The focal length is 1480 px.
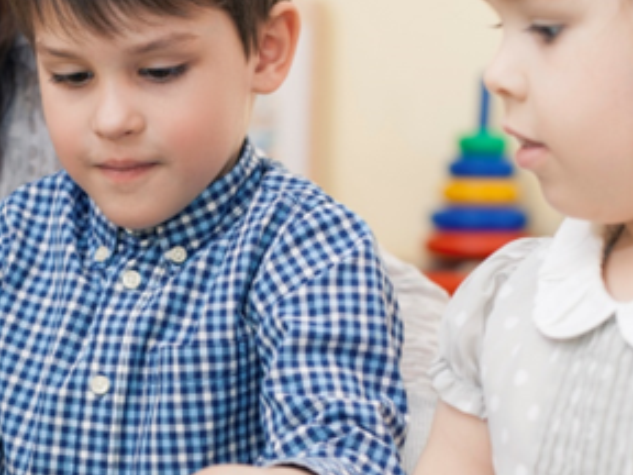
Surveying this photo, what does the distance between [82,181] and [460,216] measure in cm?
220

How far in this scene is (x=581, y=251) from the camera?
2.66 feet

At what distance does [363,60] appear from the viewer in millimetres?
3372

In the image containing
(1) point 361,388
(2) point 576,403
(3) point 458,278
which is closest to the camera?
(2) point 576,403

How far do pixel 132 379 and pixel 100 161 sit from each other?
0.15 metres

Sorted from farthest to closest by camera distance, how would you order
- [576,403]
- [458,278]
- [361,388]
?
[458,278]
[361,388]
[576,403]

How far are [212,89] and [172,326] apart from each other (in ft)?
0.54

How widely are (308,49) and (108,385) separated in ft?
7.78

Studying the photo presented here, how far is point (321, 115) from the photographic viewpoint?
3.38m

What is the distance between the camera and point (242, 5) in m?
1.00

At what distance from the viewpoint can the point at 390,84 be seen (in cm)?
335

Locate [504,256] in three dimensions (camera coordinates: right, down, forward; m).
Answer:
(0.11, 0.01, 0.89)

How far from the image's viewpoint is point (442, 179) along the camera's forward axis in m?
3.35

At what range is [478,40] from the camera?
3258 millimetres

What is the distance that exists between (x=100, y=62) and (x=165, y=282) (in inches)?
6.6

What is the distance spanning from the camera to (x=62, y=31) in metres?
0.95

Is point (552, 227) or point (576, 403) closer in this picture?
point (576, 403)

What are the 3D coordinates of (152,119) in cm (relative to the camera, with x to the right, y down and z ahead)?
(-11, -8, 95)

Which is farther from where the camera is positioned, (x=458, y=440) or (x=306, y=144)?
(x=306, y=144)

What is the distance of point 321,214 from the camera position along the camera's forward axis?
1001 mm

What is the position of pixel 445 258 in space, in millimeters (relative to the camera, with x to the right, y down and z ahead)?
(274, 44, 3228)

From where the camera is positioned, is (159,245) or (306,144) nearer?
(159,245)

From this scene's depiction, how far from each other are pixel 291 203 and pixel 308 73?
2322 millimetres
